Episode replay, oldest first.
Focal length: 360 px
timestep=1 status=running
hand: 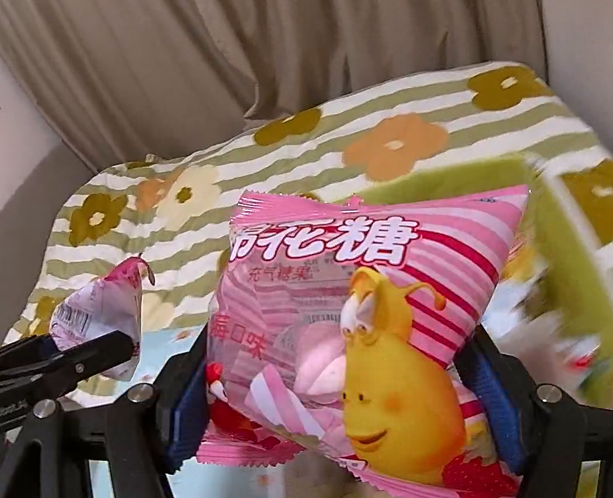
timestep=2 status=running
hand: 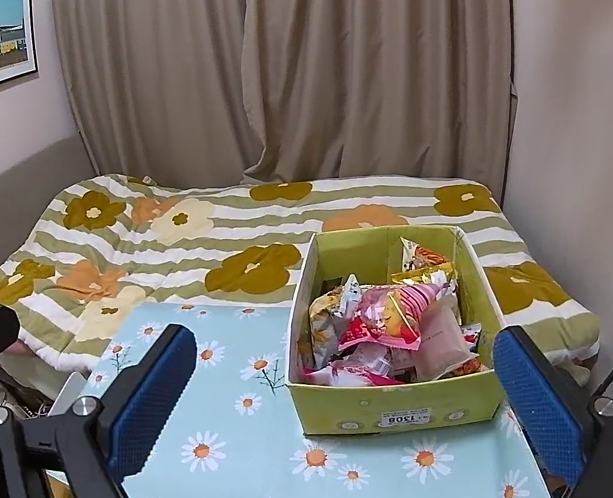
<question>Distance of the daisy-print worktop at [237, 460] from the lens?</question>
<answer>About 0.42 m.</answer>
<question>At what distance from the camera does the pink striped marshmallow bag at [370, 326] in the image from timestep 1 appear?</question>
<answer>About 0.08 m.</answer>
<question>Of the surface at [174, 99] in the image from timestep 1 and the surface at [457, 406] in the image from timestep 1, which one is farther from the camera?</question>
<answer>The surface at [174, 99] in the image from timestep 1.</answer>
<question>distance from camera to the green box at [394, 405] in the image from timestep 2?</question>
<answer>About 0.35 m.</answer>
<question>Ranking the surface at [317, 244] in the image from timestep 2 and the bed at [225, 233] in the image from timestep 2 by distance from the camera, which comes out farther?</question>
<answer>The bed at [225, 233] in the image from timestep 2.</answer>
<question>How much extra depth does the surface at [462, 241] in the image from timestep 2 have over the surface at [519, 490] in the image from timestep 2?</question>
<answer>About 0.25 m.</answer>
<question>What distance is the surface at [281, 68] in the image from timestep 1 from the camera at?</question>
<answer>About 1.25 m.</answer>
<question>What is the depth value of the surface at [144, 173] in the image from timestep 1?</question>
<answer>About 1.45 m.</answer>
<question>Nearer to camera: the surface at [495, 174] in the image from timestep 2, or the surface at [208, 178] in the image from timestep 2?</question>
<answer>The surface at [495, 174] in the image from timestep 2.</answer>
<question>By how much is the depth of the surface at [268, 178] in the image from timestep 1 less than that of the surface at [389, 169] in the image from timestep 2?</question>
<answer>0.55 m.</answer>
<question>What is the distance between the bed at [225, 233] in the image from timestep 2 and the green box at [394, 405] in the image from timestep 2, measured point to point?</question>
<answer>About 1.00 m.</answer>
